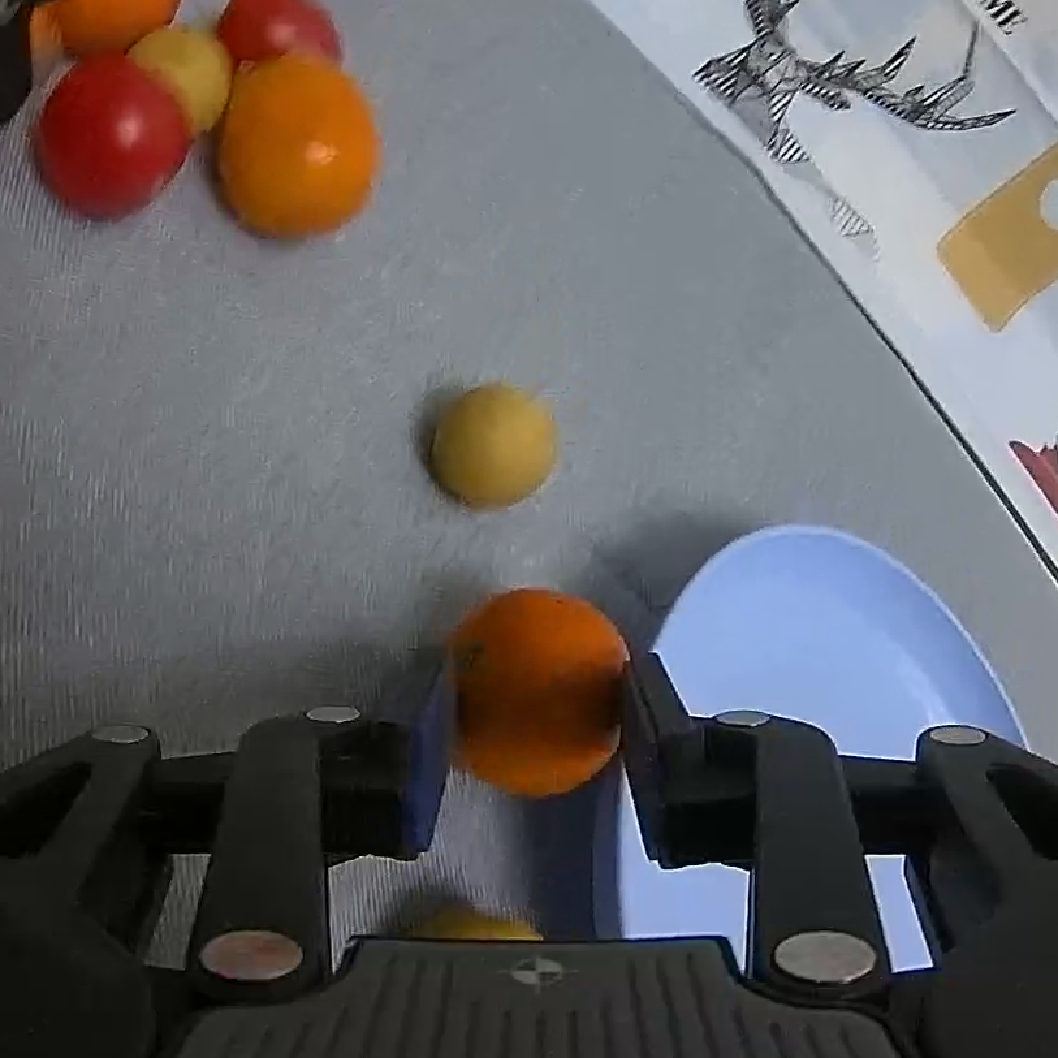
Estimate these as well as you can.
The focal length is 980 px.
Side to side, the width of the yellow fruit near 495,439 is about 2.7 centimeters.
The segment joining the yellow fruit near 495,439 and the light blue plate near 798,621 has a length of 10.4 centimeters.
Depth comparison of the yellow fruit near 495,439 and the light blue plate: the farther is the light blue plate.
